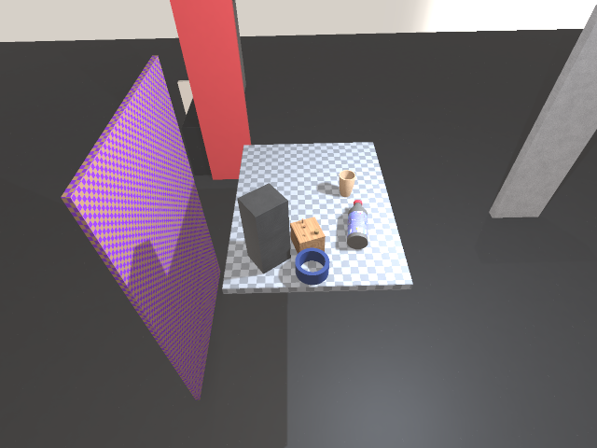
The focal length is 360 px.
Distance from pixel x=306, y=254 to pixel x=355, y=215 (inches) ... 8.3
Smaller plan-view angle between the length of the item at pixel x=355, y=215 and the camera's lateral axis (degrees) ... 83
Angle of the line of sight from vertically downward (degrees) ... 43
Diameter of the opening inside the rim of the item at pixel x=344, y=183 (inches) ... 2.0
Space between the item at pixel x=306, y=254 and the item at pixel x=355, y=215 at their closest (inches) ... 3.5
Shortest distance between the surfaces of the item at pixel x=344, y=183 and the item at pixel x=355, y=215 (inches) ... 2.2
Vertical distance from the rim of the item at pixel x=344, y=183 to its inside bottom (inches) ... 3.4
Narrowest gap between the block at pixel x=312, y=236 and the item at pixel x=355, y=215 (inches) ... 2.8
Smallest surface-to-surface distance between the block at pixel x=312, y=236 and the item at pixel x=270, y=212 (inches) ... 1.0
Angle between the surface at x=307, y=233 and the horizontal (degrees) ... 1
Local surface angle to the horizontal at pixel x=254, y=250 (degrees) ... 90
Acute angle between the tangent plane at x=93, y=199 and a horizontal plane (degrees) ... 90
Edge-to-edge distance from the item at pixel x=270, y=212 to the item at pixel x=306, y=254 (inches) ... 1.2
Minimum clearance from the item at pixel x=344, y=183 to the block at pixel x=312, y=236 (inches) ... 7.6
